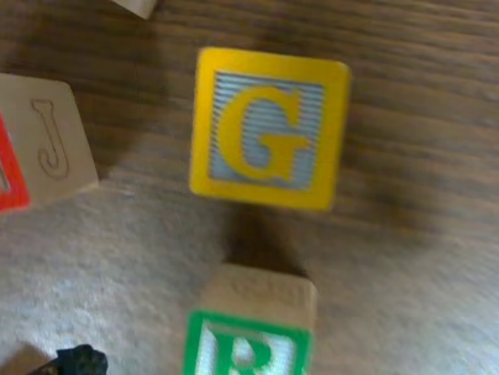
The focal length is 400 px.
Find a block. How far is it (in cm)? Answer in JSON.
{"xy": [272, 98], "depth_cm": 8.5}
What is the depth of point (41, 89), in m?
0.105
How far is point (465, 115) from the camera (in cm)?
11.3
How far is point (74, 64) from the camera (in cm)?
11.7
